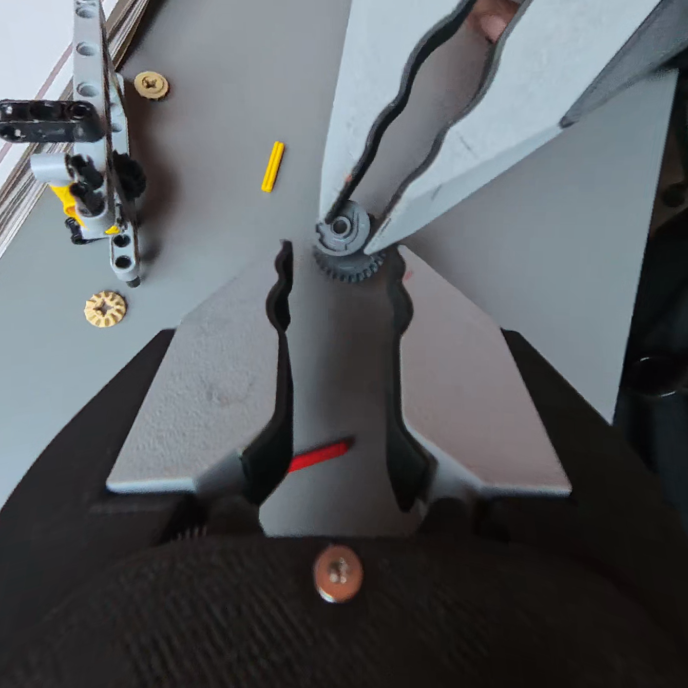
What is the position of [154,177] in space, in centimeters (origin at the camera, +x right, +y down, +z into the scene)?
(-7.5, -6.8, 15.5)

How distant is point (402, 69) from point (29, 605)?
12.7cm

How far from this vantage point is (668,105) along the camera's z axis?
246mm

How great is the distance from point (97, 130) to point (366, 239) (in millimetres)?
83

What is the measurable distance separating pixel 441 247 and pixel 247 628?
0.167 meters

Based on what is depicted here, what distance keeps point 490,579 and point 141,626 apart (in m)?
0.040

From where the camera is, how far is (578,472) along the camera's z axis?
0.226 feet

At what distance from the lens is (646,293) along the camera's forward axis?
10.66 inches

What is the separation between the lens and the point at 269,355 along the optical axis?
0.088 meters

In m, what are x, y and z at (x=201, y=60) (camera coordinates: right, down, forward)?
(-0.063, -0.126, 0.165)

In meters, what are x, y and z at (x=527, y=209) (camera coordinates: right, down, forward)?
(0.095, -0.072, 0.205)

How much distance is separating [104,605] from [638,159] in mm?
305

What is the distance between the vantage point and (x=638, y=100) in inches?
9.41

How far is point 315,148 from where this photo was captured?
0.176m

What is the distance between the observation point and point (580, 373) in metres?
0.201

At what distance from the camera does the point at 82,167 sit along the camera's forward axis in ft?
0.318

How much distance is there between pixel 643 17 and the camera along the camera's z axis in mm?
87
